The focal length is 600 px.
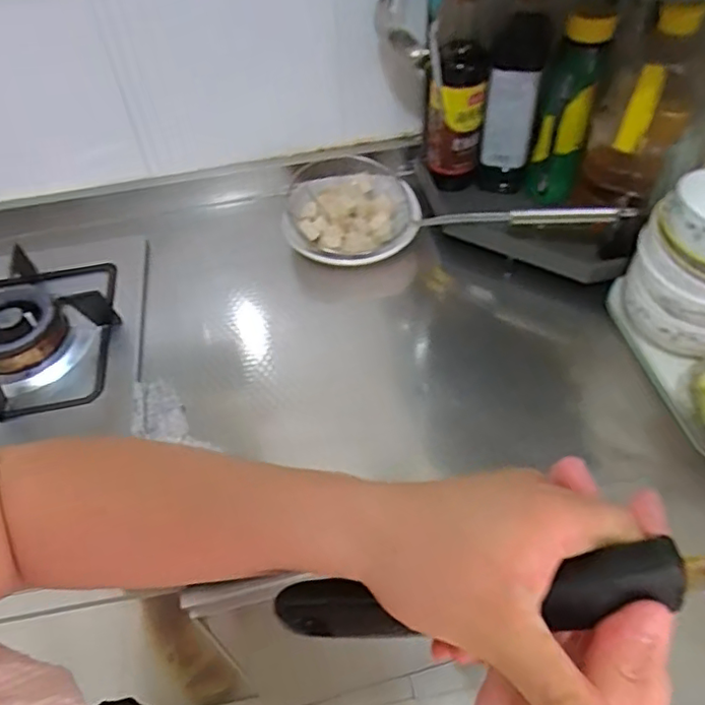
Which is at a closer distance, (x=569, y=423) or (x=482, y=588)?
(x=482, y=588)

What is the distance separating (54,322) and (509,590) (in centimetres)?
68.7

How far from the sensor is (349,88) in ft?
4.14

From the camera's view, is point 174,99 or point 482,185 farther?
point 174,99

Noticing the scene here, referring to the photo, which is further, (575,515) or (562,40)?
(562,40)

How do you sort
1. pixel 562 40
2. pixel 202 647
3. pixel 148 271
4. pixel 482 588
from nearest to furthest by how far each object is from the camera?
pixel 482 588 < pixel 562 40 < pixel 148 271 < pixel 202 647

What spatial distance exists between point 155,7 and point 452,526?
89.6 centimetres

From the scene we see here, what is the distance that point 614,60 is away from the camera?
0.71 metres

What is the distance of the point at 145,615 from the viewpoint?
113.5cm

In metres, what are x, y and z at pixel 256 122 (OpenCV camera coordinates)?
(-0.204, -0.485, 1.251)

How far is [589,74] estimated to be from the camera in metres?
0.75

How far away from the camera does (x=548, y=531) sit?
0.740 ft

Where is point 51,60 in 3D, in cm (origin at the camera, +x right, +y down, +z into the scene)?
(-44.0, -42.5, 85.4)

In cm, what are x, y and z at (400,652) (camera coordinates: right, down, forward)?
(8.9, 56.1, 111.1)

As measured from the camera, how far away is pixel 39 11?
2.473 feet

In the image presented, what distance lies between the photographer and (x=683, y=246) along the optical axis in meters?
0.57

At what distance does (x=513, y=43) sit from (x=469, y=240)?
0.25 meters

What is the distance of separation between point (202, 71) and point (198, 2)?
170 millimetres

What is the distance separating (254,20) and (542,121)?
0.53m

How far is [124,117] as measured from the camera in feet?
3.36

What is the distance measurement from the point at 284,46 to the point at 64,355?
704 mm

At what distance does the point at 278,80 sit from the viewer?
3.866 ft

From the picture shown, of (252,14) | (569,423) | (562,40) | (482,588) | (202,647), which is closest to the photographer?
(482,588)
